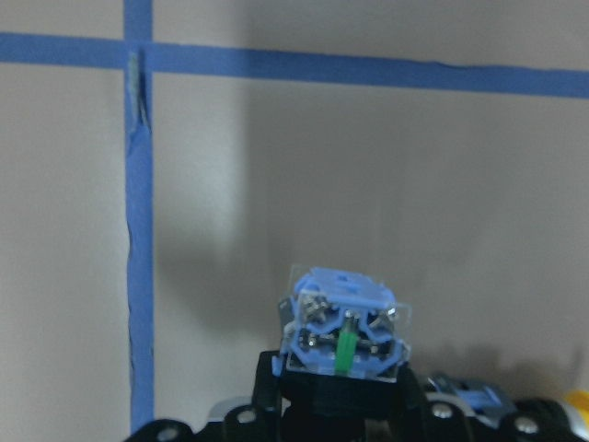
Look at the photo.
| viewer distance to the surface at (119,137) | 15.8cm |
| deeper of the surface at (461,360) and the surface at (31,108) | the surface at (461,360) |
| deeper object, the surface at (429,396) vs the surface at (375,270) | the surface at (375,270) |
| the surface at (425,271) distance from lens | 17.4cm |
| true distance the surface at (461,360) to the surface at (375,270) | 5.6cm |
